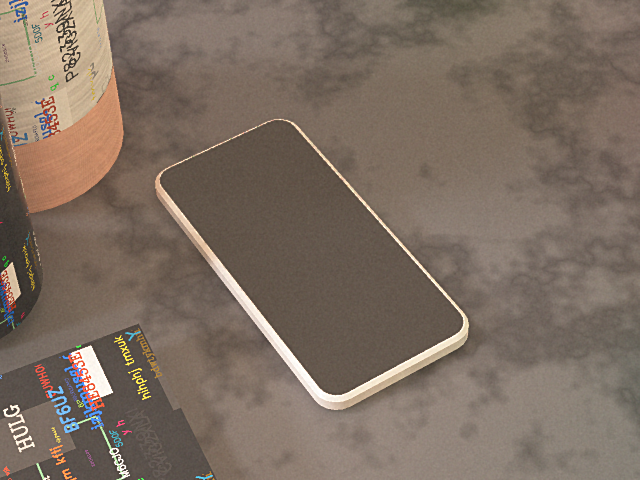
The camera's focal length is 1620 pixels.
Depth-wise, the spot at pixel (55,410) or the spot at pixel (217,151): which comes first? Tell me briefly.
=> The spot at pixel (55,410), by the look of it.
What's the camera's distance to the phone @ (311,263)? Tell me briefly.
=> The phone @ (311,263) sits about 64.4 cm away.
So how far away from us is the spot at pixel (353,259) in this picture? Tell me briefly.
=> That's 64.5 cm.
